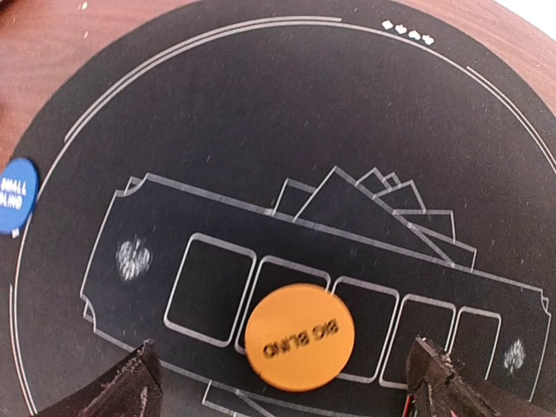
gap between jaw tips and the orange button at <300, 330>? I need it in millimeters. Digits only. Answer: 31
